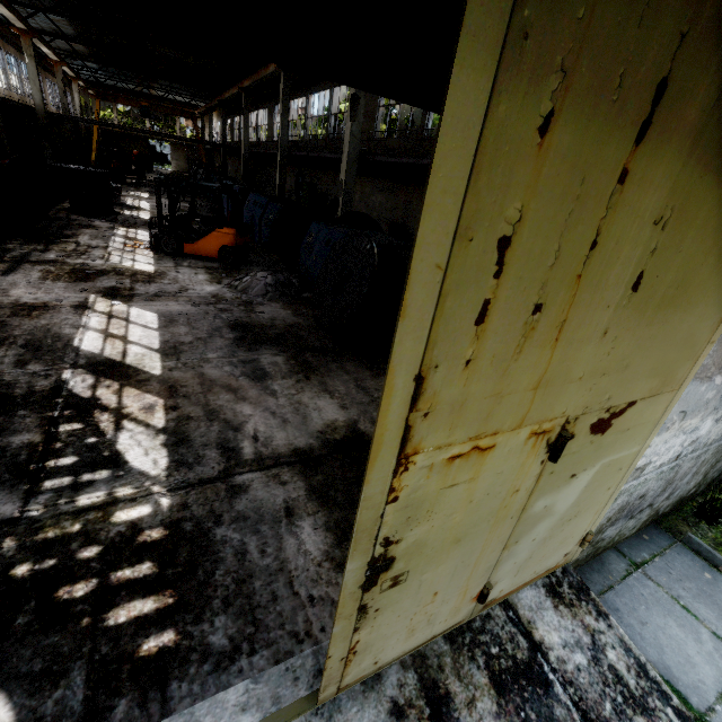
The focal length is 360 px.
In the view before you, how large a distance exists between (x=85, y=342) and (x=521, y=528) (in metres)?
6.90

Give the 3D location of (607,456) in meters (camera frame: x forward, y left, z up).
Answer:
(2.70, -1.85, -0.71)

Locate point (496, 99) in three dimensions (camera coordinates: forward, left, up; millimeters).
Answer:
(972, -366, 703)

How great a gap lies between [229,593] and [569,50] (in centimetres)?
371

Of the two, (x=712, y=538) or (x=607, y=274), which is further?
(x=712, y=538)

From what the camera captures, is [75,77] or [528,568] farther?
[75,77]

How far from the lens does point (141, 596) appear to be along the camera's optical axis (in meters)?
2.79

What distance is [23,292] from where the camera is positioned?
7434 millimetres

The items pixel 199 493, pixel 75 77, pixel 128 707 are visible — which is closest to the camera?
pixel 128 707

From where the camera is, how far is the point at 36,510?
3283 mm

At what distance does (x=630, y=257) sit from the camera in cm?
162

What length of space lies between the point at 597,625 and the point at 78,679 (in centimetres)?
406

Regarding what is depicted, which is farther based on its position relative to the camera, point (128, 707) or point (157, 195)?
point (157, 195)

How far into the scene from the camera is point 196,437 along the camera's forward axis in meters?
4.45

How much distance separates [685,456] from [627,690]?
2389mm

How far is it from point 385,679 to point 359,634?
798 mm

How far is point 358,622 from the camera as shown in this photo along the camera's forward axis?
206 cm

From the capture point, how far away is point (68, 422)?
4332 millimetres

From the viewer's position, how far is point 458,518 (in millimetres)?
2035

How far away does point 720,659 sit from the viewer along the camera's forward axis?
3.44 meters

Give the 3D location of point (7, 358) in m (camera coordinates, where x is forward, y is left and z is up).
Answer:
(5.31, 5.20, 0.04)

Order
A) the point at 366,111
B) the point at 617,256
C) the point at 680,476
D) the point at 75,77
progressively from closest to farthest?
the point at 617,256, the point at 680,476, the point at 366,111, the point at 75,77

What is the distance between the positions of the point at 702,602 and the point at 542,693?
2.64 metres
